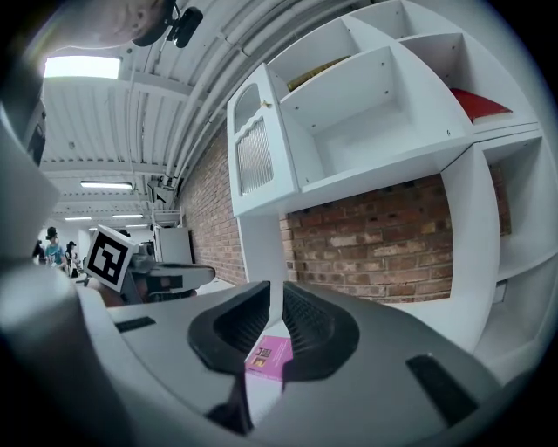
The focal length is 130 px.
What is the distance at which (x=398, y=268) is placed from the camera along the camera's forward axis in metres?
0.390

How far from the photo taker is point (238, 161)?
0.486 m

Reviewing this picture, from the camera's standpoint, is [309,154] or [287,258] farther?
[287,258]

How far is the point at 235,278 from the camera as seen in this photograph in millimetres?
1143

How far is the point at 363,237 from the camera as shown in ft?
1.579

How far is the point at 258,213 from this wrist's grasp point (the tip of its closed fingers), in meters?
0.425

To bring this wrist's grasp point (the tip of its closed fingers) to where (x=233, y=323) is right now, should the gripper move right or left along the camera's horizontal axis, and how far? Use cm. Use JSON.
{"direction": "left", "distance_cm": 2.0}

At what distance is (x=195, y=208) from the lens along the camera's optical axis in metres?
1.858

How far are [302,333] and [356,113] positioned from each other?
66.6cm

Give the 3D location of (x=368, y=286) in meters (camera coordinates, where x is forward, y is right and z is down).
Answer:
(0.463, 0.377, 0.281)

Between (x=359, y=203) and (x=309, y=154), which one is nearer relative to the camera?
(x=309, y=154)

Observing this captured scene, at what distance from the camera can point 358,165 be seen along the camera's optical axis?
425 mm

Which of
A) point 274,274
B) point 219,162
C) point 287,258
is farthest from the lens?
point 219,162

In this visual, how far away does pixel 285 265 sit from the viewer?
0.651 metres

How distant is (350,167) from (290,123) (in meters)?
0.269

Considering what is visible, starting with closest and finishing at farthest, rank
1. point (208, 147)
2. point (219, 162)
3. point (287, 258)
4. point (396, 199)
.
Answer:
point (396, 199)
point (287, 258)
point (219, 162)
point (208, 147)

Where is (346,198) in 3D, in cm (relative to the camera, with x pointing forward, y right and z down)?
(51.9, 28.4, -9.3)

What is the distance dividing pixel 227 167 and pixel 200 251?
1320mm

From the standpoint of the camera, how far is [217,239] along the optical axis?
1.345m

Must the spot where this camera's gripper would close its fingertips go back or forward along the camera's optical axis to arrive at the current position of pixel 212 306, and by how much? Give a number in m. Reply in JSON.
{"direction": "back", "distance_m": 0.043}

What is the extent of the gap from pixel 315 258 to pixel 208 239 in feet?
4.544

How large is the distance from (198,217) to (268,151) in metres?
1.835

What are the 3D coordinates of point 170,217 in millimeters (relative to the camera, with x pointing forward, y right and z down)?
(2526, -2492, -62)

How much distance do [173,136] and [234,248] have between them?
6.924 ft

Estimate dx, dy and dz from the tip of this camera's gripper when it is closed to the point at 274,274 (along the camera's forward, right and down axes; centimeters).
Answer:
(47.6, -1.6, 19.6)

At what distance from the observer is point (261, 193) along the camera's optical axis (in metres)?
0.391

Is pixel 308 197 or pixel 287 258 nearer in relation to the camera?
pixel 308 197
